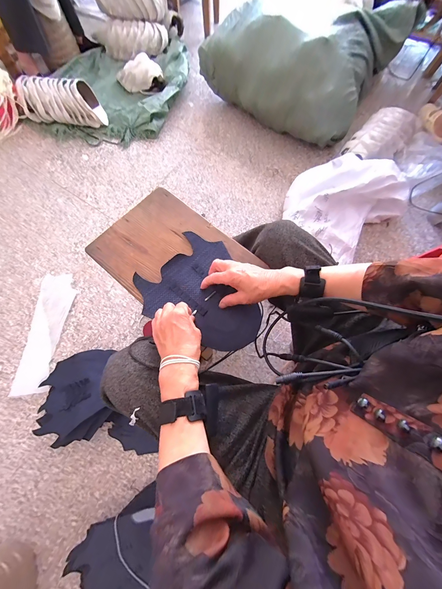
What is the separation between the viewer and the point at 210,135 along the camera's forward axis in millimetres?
1151

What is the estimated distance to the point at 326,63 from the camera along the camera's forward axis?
30.79 inches

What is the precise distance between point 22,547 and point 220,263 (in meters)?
0.918

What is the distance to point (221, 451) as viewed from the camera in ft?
1.188

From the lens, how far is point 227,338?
0.424m

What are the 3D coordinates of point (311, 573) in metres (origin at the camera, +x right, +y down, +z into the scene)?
(0.060, 0.185, 0.151)

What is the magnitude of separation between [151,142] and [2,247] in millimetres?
798

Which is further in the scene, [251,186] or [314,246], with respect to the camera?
[251,186]

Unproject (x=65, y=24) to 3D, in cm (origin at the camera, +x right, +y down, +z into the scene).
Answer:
(-75.7, -131.4, 111.4)

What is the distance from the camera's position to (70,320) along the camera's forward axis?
834 mm

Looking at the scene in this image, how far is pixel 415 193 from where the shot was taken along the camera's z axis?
1.022 metres

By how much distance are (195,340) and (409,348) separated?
0.256 meters

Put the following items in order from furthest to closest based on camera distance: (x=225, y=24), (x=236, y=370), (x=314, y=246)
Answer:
(x=225, y=24) > (x=236, y=370) > (x=314, y=246)

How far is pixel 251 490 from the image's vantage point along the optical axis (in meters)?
0.334

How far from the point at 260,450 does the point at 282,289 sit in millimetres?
256

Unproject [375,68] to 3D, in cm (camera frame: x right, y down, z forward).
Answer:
(69.8, -102.3, 103.4)

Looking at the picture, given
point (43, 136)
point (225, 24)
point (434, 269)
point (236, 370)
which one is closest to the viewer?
point (434, 269)

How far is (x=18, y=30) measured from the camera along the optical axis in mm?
1064

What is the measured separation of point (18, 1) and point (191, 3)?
113.6cm

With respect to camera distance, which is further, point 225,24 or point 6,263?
point 225,24

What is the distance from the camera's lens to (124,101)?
118.2 centimetres

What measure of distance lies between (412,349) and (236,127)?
1286 mm

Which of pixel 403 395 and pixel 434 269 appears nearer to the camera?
pixel 403 395
